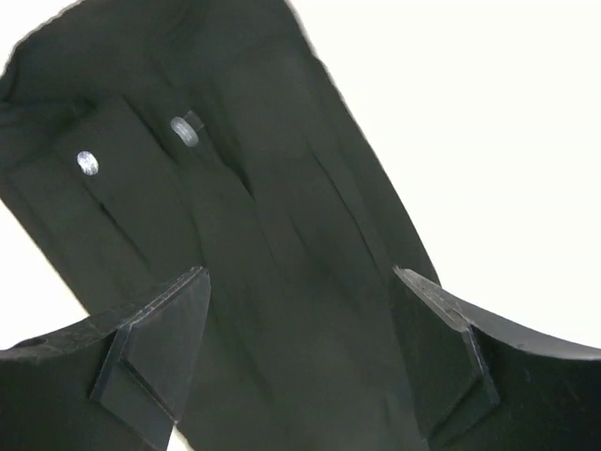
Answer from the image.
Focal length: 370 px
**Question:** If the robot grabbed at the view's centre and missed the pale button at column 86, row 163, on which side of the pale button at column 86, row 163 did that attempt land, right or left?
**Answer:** right

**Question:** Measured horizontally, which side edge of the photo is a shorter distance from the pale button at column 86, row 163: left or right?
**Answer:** left

